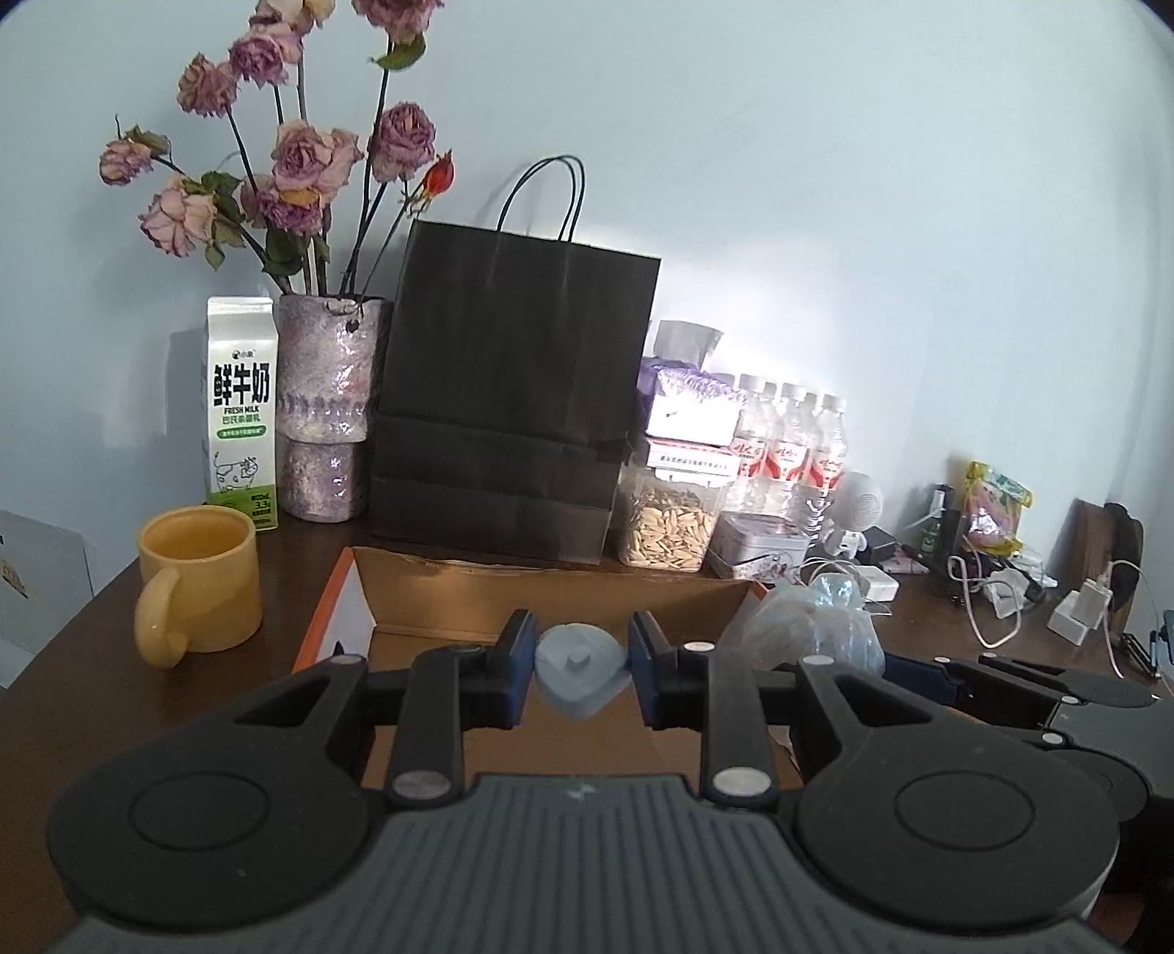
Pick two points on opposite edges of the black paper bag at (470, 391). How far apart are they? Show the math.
Real size ≈ 25.6 cm
Edges: (382, 377), (633, 417)
Size in the image = √((633 - 382)² + (417 - 377)²) = 254 px
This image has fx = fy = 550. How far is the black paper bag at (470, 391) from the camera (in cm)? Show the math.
Depth = focal length · real size / size in the image = 550 · 25.6 / 254 = 55.4 cm
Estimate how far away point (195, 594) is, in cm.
29.1
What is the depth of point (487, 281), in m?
0.50
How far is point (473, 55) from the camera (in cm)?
48.9
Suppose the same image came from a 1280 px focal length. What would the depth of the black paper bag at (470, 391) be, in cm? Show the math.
Depth = focal length · real size / size in the image = 1280 · 25.6 / 254 = 129.0 cm
